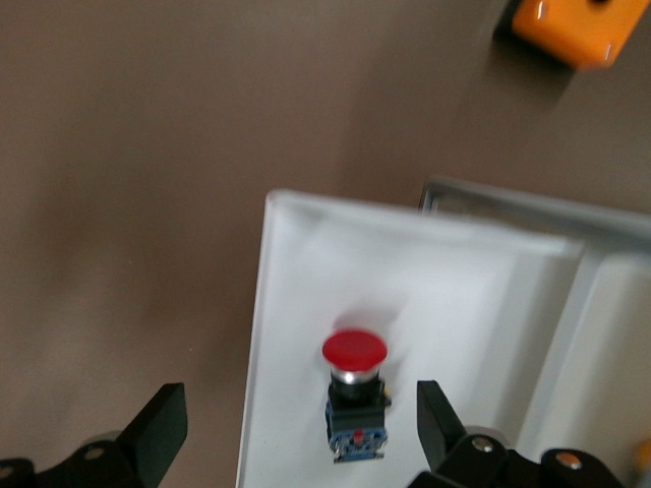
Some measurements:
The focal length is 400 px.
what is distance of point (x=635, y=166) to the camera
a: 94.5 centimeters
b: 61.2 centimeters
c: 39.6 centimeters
c: 39.6 centimeters
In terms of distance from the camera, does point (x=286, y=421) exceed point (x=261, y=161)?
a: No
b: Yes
a: No
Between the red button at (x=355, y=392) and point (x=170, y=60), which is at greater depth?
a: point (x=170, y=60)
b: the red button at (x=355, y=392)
a: point (x=170, y=60)
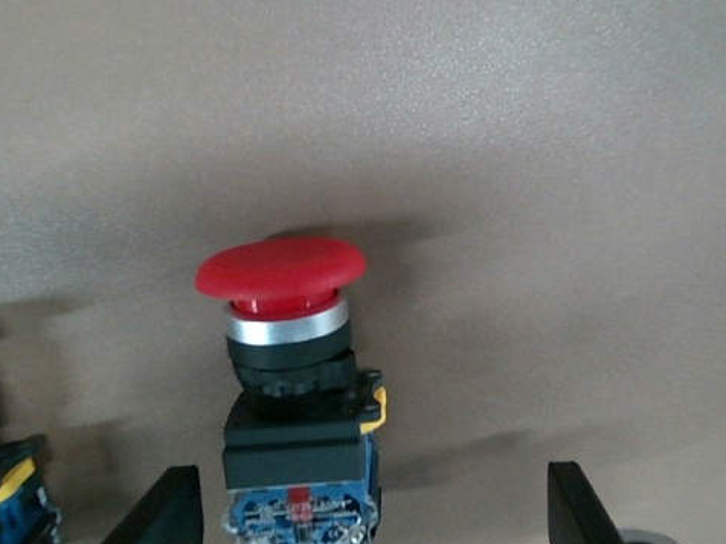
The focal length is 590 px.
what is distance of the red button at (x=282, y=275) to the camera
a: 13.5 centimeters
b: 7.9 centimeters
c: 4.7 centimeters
a: 13.5 centimeters
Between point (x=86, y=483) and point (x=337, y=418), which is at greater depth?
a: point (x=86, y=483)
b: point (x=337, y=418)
a: point (x=86, y=483)
